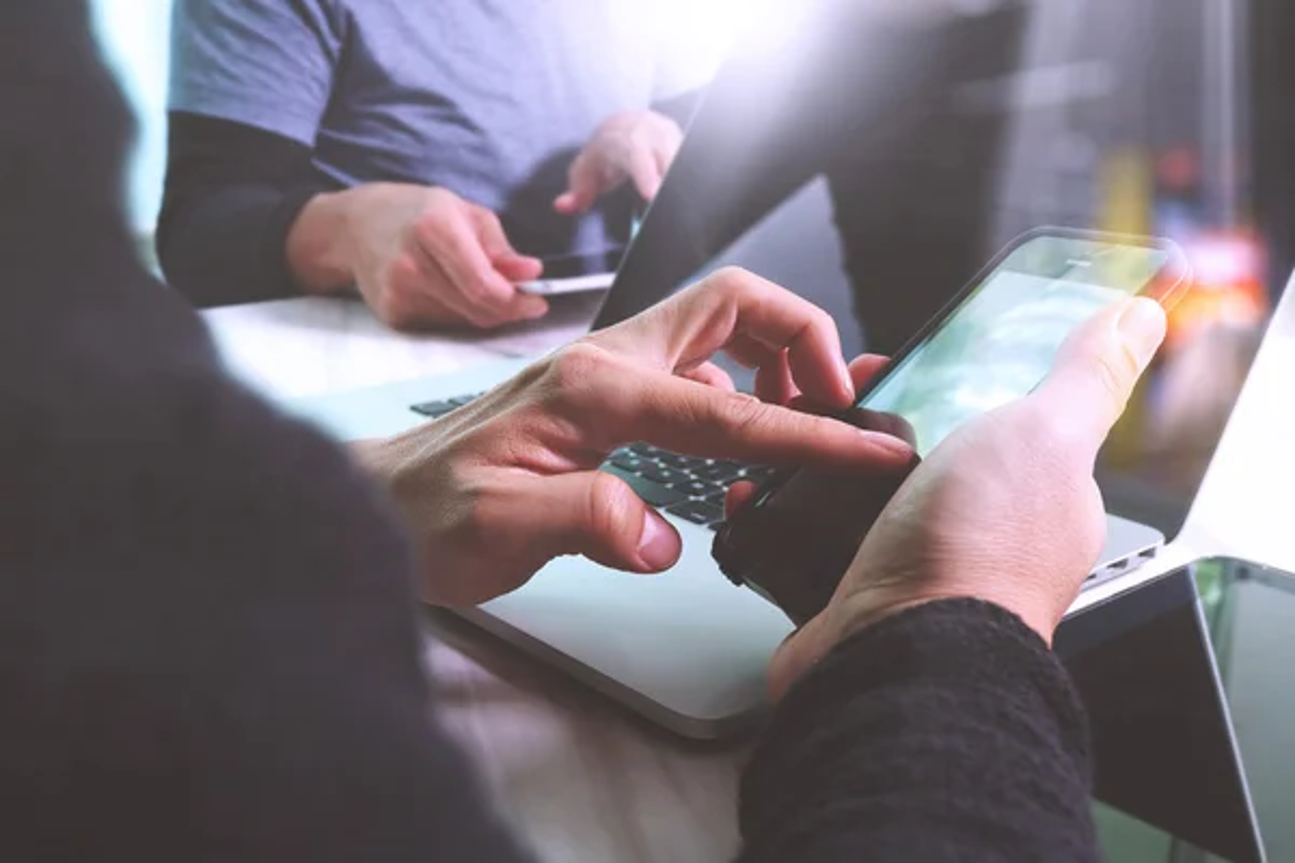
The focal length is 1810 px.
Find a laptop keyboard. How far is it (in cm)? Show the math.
Pixel: (657, 473)
Edges: (411, 408), (765, 477)
Span in the image = sqrt((765 - 411)^2 + (477 - 408)^2) = 361 px
Actual span: about 15.0 cm
Depth = focal length * actual span / span in the image = 1810 * 15.0 / 361 = 75.2 cm
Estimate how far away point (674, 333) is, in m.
0.70
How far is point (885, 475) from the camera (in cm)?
60.8
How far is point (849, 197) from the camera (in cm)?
90.3
